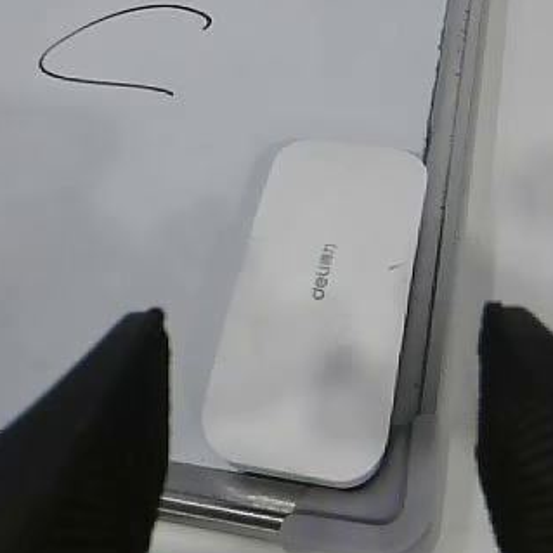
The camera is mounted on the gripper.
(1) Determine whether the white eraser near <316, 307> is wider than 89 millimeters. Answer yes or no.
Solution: No
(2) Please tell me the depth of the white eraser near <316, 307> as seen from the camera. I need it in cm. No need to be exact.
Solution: Looks like 29 centimeters.
